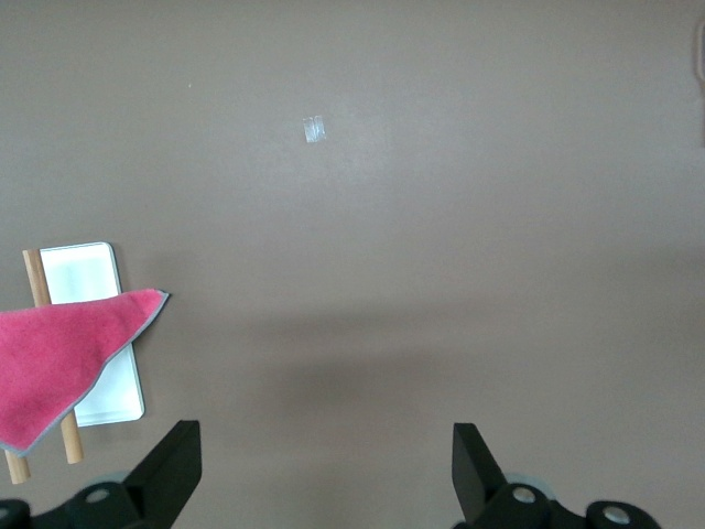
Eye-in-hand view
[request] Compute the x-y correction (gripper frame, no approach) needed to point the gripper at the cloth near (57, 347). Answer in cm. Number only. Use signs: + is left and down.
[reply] 30.9, 4.7
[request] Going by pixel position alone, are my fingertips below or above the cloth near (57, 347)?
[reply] below
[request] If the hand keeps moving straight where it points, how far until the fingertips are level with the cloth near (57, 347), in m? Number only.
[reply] 0.285
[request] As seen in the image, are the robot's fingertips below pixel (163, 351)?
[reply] yes
